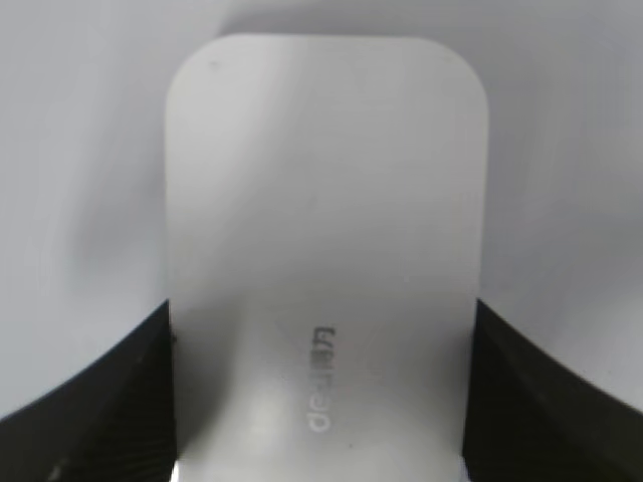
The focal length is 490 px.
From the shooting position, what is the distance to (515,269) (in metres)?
0.137

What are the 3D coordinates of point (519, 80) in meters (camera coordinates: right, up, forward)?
(0.050, 0.036, 0.125)

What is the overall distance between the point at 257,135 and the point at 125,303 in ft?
0.225

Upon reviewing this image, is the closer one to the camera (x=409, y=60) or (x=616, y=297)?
(x=409, y=60)

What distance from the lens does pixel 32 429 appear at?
2.61 inches

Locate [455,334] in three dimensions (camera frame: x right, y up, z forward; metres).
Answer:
(0.027, -0.023, 0.102)

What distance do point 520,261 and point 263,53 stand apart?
0.089 meters

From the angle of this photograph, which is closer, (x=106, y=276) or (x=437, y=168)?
(x=437, y=168)

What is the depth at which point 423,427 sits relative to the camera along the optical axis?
4.15 inches

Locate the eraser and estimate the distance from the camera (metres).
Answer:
[322,181], 0.098 metres

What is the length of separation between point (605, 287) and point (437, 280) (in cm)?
6.7

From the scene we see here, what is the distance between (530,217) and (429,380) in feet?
0.184

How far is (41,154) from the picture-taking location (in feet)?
0.413

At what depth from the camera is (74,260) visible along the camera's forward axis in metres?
0.132

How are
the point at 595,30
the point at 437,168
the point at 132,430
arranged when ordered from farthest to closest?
the point at 595,30
the point at 437,168
the point at 132,430

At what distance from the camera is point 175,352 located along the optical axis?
0.097 meters

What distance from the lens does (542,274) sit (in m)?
0.137

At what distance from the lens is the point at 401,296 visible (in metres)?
0.102
